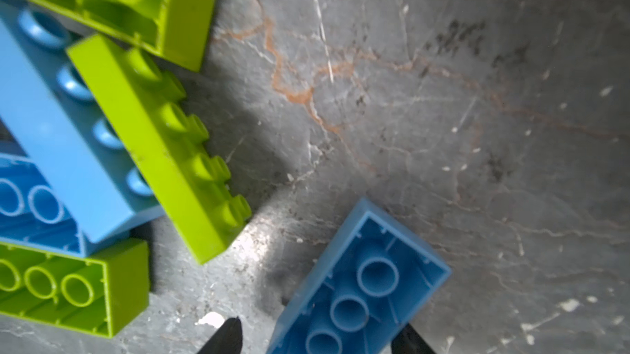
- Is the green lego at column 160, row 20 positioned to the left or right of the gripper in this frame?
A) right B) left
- B) left
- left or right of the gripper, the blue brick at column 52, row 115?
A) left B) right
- A) left
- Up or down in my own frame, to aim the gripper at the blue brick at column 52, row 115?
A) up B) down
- A) up
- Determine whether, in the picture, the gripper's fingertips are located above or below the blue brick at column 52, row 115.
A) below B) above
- A) below
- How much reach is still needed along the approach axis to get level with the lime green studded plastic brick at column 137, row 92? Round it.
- 1cm.
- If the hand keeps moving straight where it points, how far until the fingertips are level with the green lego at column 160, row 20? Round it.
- 2cm.
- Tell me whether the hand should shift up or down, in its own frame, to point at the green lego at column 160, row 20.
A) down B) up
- B) up
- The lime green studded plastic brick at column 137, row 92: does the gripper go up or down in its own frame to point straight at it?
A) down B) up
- B) up
